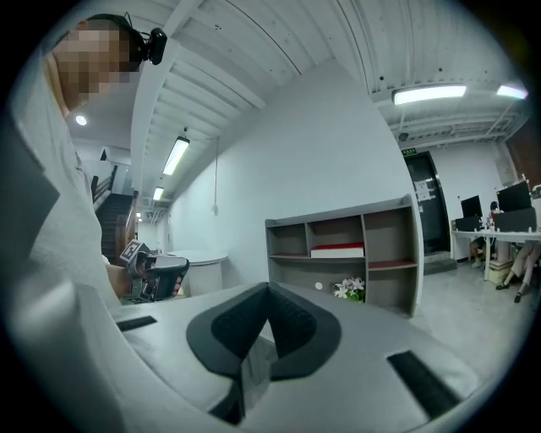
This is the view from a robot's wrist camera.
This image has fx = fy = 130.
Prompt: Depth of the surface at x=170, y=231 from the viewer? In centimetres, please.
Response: Roughly 344 centimetres from the viewpoint.

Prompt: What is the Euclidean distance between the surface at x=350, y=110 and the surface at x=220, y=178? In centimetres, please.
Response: About 161 centimetres.

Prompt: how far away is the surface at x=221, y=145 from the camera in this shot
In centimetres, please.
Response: The depth is 174 centimetres.

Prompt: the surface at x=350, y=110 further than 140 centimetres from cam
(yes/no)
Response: no

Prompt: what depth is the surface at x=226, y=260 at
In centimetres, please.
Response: Maybe 140 centimetres.

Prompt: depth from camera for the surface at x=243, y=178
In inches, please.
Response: It's 52 inches away.

